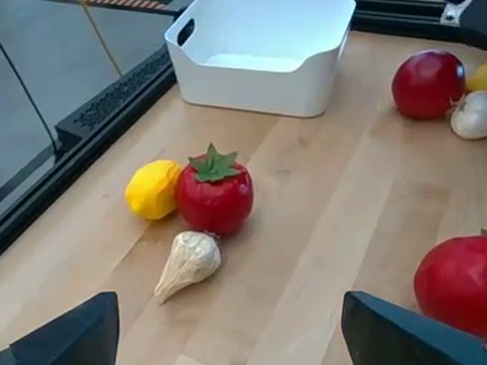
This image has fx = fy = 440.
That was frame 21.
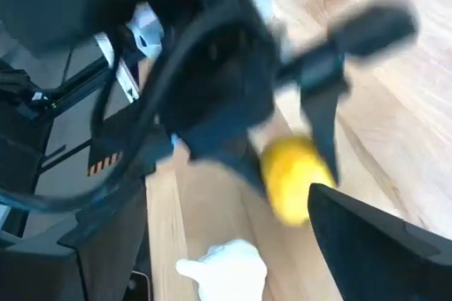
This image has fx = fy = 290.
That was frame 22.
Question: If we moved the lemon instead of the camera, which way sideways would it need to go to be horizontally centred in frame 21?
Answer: right

